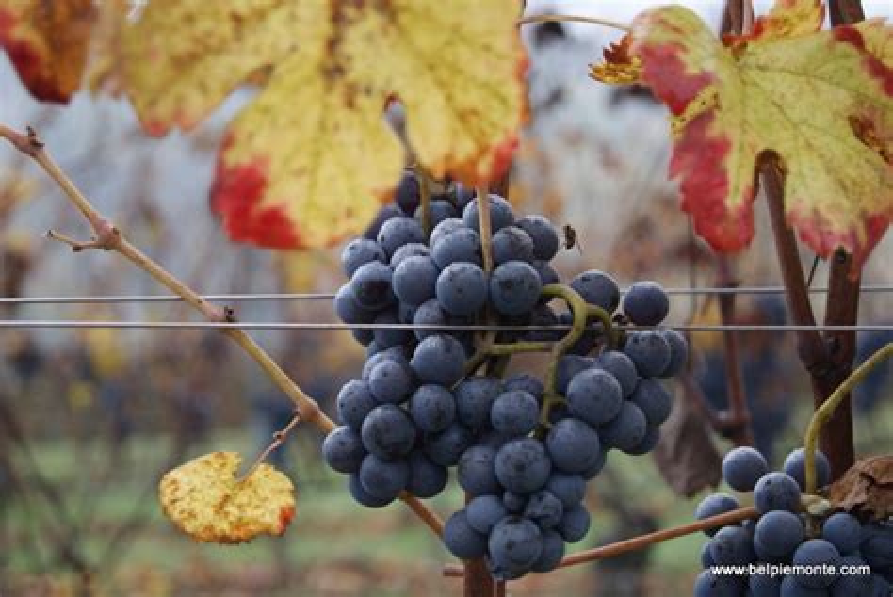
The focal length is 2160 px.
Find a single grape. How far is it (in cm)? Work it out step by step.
Location: (594, 396)
Endpoints: (571, 379), (618, 413)
Size in pixels = sqrt((618 - 571)^2 + (413 - 379)^2) = 58 px
Actual size: about 1.5 cm
Depth = focal length * actual size / size in pixels = 2160 * 1.5 / 58 = 55.9 cm
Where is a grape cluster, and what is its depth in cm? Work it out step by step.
Location: (492, 413)
Endpoints: (390, 206), (579, 537)
Size in pixels = sqrt((579 - 390)^2 + (537 - 206)^2) = 381 px
Actual size: about 10.3 cm
Depth = focal length * actual size / size in pixels = 2160 * 10.3 / 381 = 58.4 cm
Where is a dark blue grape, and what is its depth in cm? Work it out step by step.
Location: (522, 466)
Endpoints: (507, 443), (537, 488)
Size in pixels = sqrt((537 - 507)^2 + (488 - 443)^2) = 54 px
Actual size: about 1.4 cm
Depth = focal length * actual size / size in pixels = 2160 * 1.4 / 54 = 56.0 cm
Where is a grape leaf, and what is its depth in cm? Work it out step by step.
Location: (227, 500)
Endpoints: (159, 492), (292, 507)
Size in pixels = sqrt((292 - 159)^2 + (507 - 492)^2) = 134 px
Actual size: about 4.1 cm
Depth = focal length * actual size / size in pixels = 2160 * 4.1 / 134 = 66.1 cm
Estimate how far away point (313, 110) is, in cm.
48.0
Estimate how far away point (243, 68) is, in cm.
48.5
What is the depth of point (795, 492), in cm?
63.3
